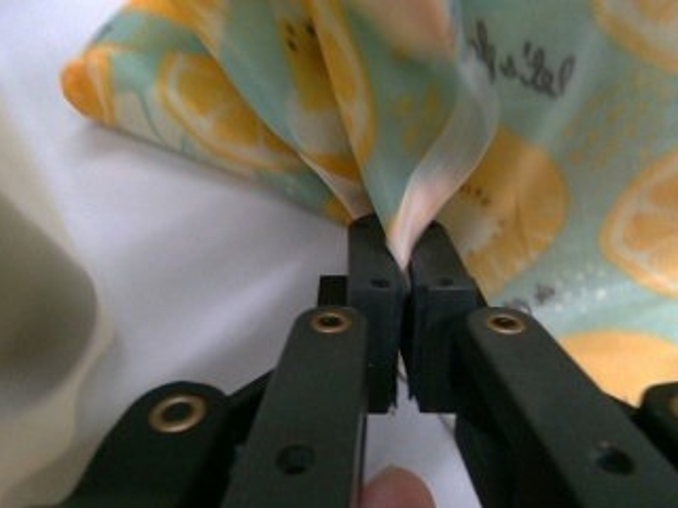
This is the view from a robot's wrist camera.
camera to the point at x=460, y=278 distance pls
3.3 inches
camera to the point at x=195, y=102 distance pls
4.7 inches
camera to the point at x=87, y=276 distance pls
4.7 inches
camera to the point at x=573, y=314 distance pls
4.5 inches
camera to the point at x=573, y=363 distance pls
2.5 inches
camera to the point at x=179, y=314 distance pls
4.7 inches
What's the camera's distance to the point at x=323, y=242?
4.8 inches
